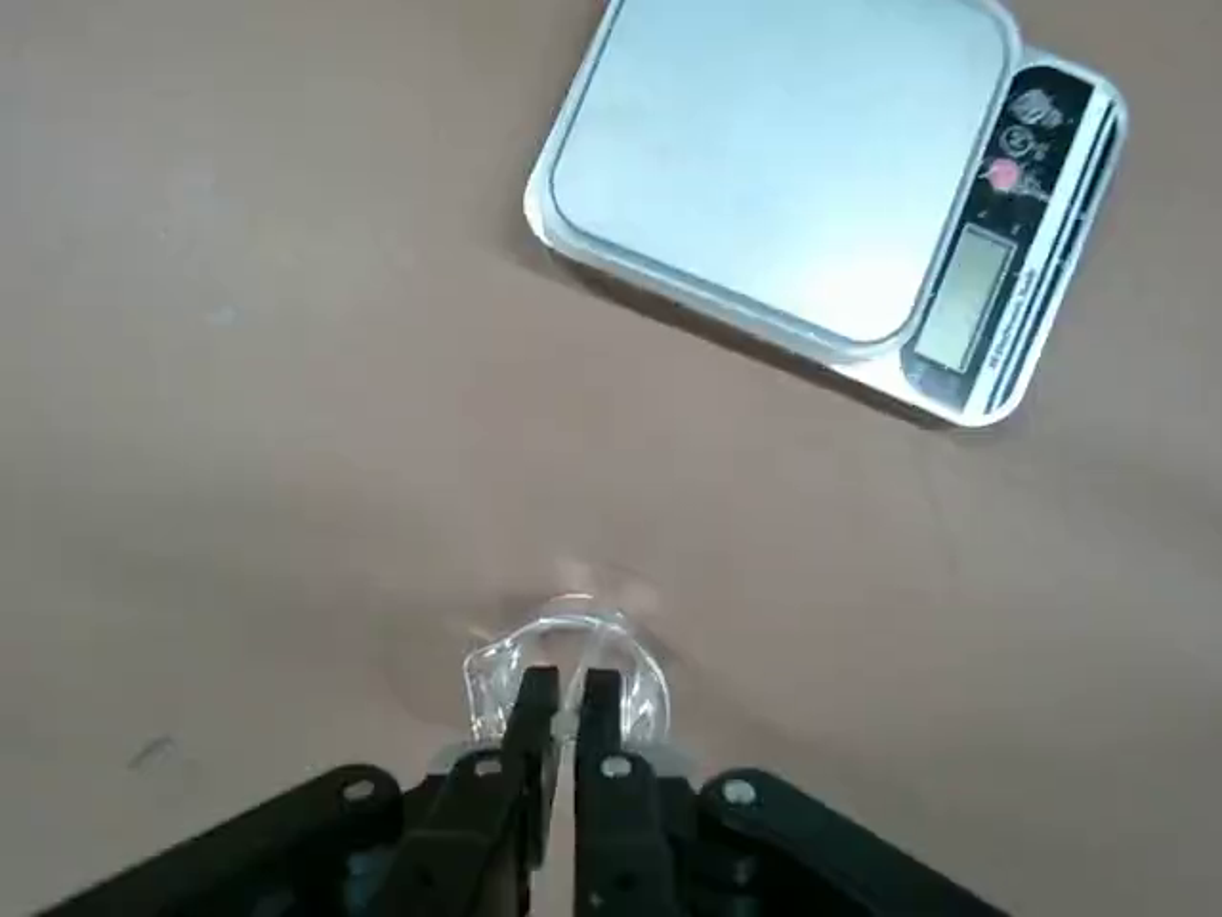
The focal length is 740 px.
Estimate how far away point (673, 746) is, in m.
0.288
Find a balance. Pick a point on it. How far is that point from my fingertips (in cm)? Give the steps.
Where the fingertips would meet: at (574, 709), depth ≈ 15.6 cm
Balance: at (802, 182), depth ≈ 26.3 cm
Forward = object depth - fingertip depth = 26.3 - 15.6 = 10.7 cm
Right of the fingertips ≈ 7.6 cm
Down from the fingertips ≈ -15.3 cm
Total distance = sqrt(forward^2 + right^2 + down^2) = sqrt(10.7^2 + 7.6^2 + (-15.3)^2) = 20.2 cm
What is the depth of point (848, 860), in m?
0.088
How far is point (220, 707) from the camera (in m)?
0.287
